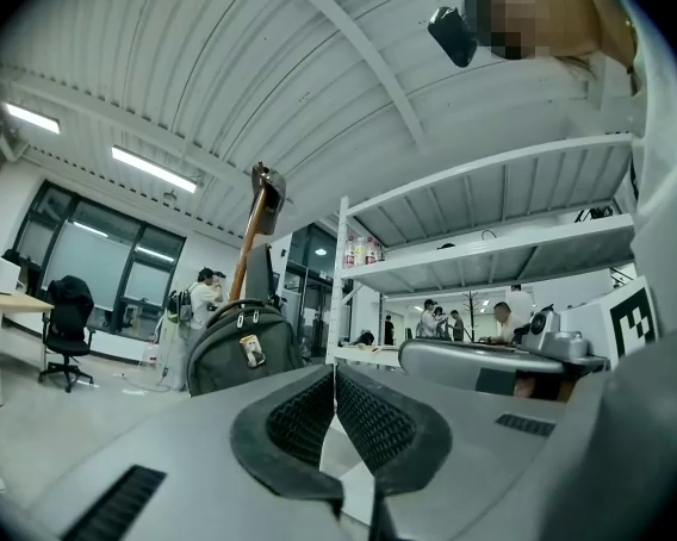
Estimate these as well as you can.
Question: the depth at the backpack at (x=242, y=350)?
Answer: 0.36 m.

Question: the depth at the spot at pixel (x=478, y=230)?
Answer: 1.12 m.

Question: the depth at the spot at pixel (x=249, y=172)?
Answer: 2.05 m.

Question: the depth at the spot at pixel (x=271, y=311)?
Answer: 0.43 m.

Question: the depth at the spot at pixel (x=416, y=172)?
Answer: 1.87 m.

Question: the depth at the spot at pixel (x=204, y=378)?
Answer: 0.29 m.

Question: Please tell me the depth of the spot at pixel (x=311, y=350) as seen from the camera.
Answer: 4.58 m.

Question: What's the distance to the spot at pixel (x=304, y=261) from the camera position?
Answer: 5.26 m.

